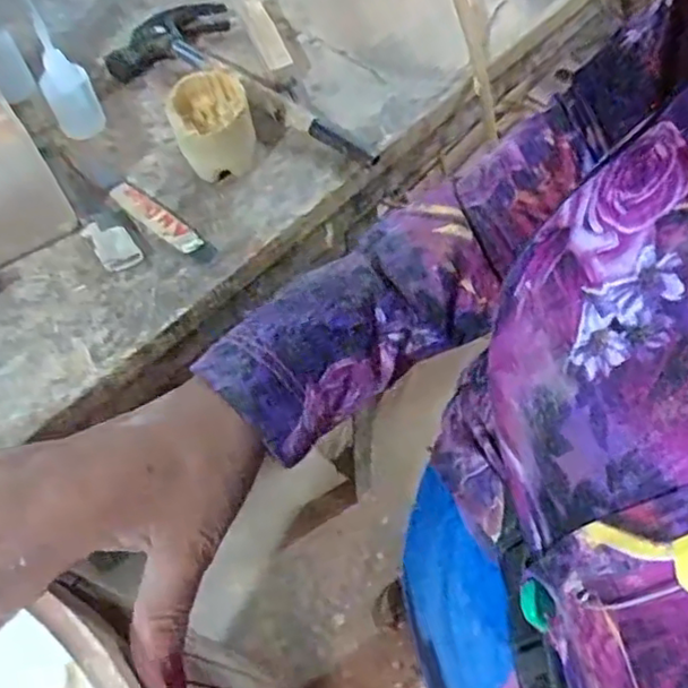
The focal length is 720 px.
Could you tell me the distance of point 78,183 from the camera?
1.738 ft

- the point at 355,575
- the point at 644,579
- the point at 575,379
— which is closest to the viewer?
the point at 644,579

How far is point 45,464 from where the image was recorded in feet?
0.909

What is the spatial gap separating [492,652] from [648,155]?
0.600ft

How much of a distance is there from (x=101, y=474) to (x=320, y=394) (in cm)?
8.9

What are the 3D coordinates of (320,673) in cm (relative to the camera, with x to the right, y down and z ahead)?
(-3.5, 50.8, 108.7)

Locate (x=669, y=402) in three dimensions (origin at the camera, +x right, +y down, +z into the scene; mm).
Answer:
(78, 14, 167)

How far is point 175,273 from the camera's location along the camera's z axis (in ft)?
1.617

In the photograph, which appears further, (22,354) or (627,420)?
(22,354)

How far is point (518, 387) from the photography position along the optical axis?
0.212 meters

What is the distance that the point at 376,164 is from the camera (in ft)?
1.753

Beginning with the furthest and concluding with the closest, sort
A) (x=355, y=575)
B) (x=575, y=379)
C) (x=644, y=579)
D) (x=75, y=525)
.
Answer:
(x=355, y=575) > (x=75, y=525) > (x=575, y=379) > (x=644, y=579)

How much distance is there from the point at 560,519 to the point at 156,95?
20.15 inches

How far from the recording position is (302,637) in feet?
3.658

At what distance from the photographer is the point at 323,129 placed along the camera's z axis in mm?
549

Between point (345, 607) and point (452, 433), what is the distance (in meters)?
0.891

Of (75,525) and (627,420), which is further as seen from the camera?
(75,525)

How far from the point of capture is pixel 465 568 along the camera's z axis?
28.7cm

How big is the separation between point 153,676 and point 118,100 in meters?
0.477

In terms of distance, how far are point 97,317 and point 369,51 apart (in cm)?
31.7

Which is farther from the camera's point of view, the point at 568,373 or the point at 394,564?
the point at 394,564

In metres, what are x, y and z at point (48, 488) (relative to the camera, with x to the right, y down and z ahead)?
(-0.108, 0.053, 0.265)

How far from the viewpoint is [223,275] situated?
1.620 feet
